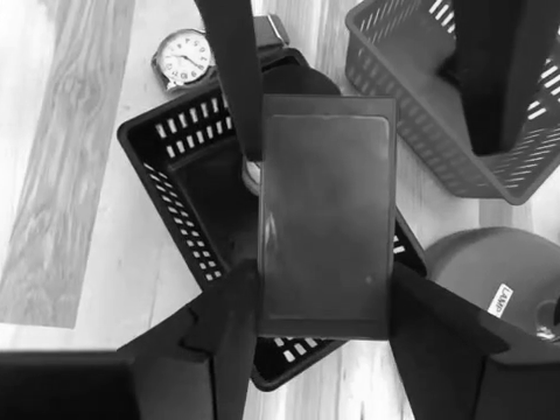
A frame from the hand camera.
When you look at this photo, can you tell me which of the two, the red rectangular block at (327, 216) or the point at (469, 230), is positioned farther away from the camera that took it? the point at (469, 230)
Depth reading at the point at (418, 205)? roughly 27.1 cm
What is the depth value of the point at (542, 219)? roughly 28.1 cm
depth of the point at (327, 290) roughly 9.5 cm
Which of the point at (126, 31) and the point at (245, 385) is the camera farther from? the point at (126, 31)
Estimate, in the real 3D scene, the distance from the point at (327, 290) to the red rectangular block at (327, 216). roughly 1.9 cm
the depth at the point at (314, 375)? roughly 24.0 cm
